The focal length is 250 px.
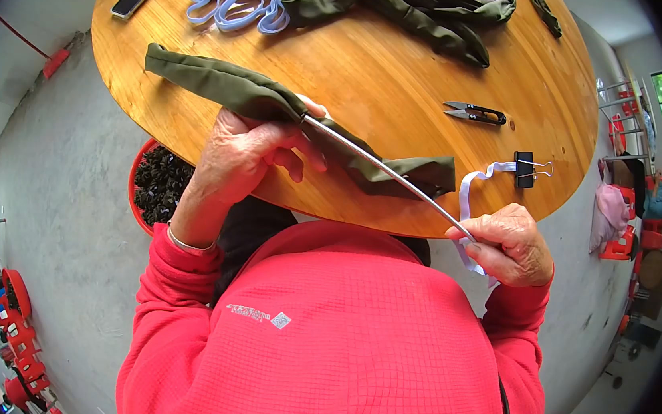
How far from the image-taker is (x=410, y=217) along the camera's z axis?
26.3cm

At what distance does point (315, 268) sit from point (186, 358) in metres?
0.14

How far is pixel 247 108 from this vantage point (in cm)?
17.4

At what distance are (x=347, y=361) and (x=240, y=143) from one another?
0.569ft

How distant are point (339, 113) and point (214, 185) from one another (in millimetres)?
151

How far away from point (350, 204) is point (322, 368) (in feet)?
0.53

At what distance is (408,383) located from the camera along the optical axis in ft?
0.45

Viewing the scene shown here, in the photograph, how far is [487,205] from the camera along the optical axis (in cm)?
27.4

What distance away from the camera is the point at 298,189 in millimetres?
251

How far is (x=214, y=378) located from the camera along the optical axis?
111 millimetres

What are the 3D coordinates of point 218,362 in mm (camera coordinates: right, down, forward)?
(-70, 100, 122)

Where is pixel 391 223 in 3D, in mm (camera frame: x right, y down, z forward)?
(66, 18, 263)

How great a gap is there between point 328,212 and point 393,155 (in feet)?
0.31

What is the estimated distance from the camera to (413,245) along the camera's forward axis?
51.6 cm

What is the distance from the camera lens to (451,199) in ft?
0.88

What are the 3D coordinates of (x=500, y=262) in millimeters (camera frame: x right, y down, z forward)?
(147, 48, 171)

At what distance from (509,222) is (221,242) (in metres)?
0.45

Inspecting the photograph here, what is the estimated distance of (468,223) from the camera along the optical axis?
0.19 meters
